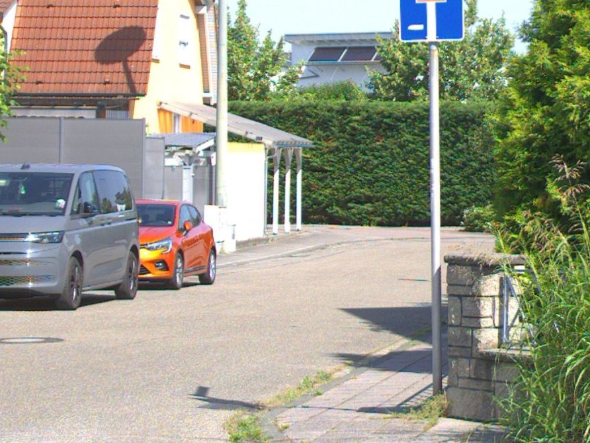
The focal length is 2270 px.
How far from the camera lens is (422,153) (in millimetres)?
75929

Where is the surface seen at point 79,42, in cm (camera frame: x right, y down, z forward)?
(-565, -467, 5960)

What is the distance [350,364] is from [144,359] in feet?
6.04

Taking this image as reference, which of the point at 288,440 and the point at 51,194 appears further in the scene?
the point at 51,194

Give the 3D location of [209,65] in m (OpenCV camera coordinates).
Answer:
(-2.50, -4.49, 66.06)

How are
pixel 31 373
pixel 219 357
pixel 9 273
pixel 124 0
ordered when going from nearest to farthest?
pixel 31 373 < pixel 219 357 < pixel 9 273 < pixel 124 0

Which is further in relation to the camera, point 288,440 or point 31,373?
point 31,373

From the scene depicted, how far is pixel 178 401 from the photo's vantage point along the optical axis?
16.4m

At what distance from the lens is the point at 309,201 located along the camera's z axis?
65838mm

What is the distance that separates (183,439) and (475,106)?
6217 cm

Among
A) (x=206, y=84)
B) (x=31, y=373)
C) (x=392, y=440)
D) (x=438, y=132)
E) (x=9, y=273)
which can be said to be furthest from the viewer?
(x=438, y=132)

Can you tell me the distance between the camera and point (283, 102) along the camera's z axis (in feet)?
252

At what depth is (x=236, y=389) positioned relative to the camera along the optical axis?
17602mm

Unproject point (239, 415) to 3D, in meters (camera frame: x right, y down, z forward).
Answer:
(-0.37, 1.31, 15.41)

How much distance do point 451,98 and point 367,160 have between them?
11.7ft

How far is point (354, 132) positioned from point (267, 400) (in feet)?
197

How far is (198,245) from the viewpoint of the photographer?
118 ft

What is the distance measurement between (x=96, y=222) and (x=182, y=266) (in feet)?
19.7

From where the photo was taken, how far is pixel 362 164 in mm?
76469

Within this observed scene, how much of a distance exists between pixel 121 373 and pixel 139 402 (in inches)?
97.5

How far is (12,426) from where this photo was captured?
46.9ft

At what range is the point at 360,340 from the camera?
23834 millimetres

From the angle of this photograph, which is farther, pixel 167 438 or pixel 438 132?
pixel 438 132
